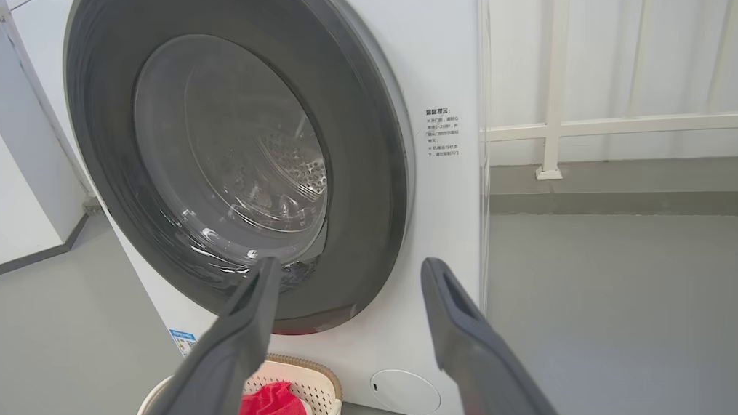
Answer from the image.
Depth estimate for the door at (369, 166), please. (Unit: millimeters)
318 mm or so.
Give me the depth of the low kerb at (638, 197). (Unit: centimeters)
101.8 cm, roughly.
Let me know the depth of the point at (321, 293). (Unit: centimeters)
Close to 42.3 cm.
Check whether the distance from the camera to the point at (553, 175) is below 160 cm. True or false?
True.
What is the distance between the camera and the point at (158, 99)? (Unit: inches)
Its depth is about 17.0 in.
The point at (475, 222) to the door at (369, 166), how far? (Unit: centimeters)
Around 13.0 cm.
